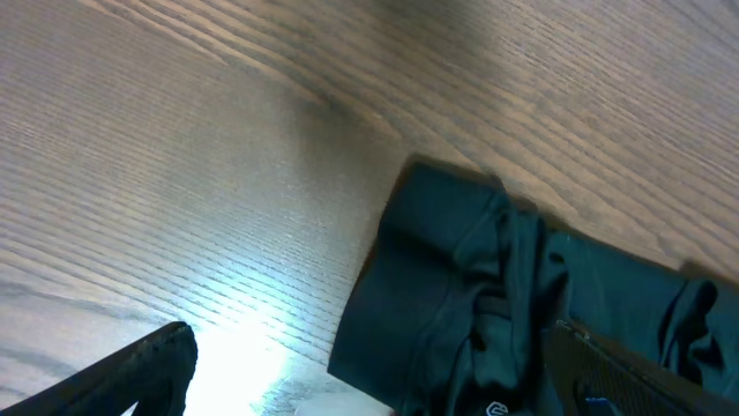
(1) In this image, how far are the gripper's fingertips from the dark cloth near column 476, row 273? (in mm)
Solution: 207
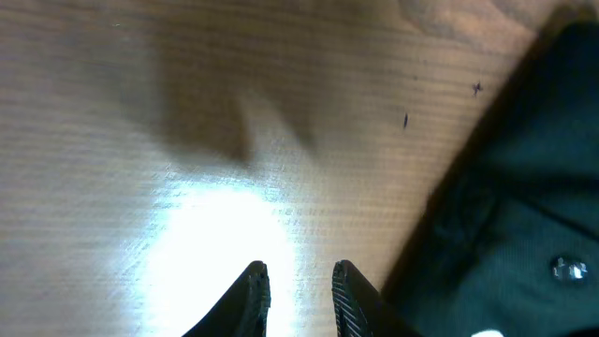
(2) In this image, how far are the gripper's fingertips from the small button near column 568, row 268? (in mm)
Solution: 139
